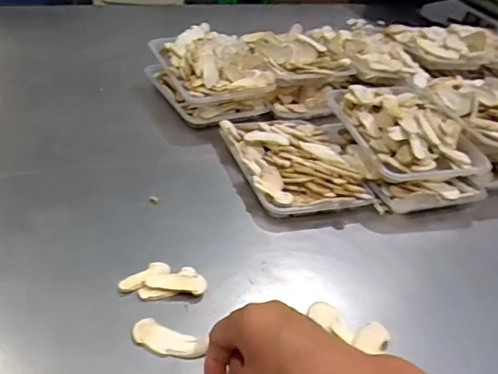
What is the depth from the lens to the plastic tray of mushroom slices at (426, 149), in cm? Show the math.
Opposite edges: (329, 94), (490, 169)
Physical size parallel to the image plane ≈ 21.9 cm
Size in the image = sqrt((490 - 329)^2 + (169 - 94)^2) = 178 px
Focal length ≈ 470 px
Depth = focal length * physical size / size in the image = 470 * 21.9 / 178 = 57.8 cm
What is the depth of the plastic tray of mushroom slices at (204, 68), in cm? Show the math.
Opposite edges: (149, 42), (276, 86)
Physical size parallel to the image plane ≈ 19.3 cm
Size in the image = sqrt((276 - 149)^2 + (86 - 42)^2) = 134 px
Depth = focal length * physical size / size in the image = 470 * 19.3 / 134 = 67.7 cm
